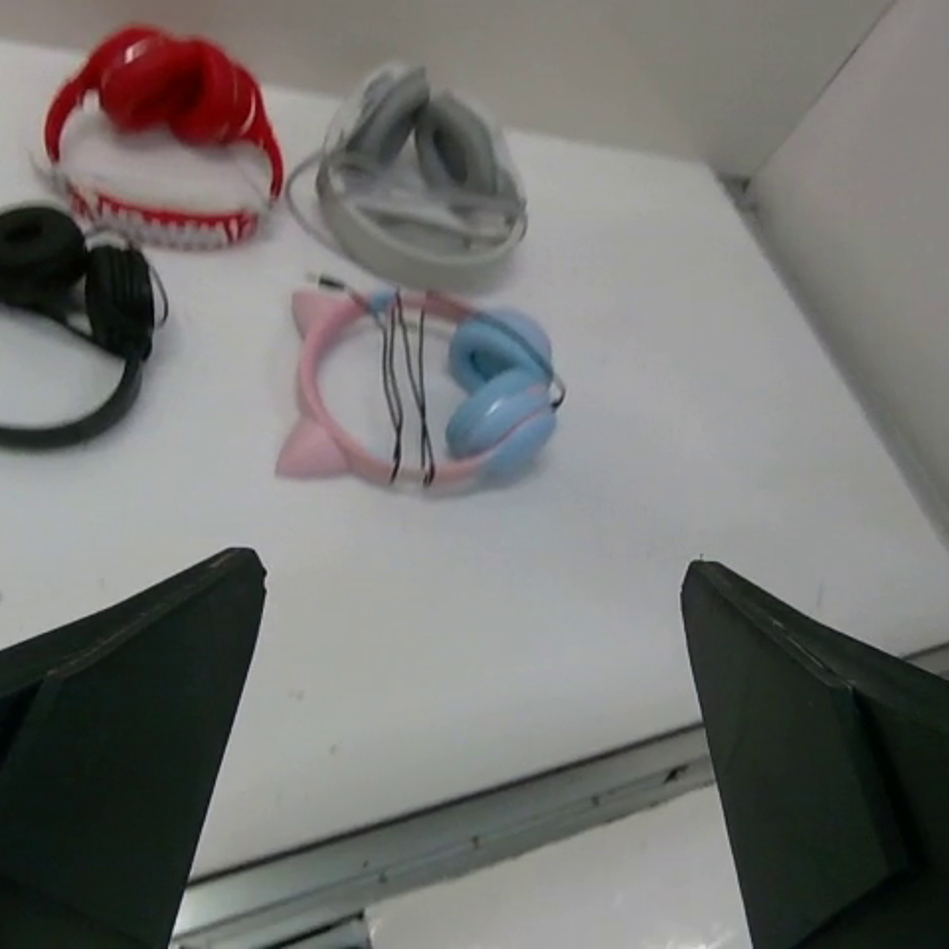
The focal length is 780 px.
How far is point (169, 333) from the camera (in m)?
0.571
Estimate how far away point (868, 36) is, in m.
0.963
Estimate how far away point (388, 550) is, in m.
0.550
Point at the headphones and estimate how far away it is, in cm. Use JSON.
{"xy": [32, 256], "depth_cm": 49.7}
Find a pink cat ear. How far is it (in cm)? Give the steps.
Pixel: (309, 453)
Edges: (313, 420), (313, 477)
Size in pixels = 477 - 420 = 57 px
Actual size: about 4.3 cm
Depth = focal length * actual size / size in pixels = 780 * 4.3 / 57 = 58.8 cm
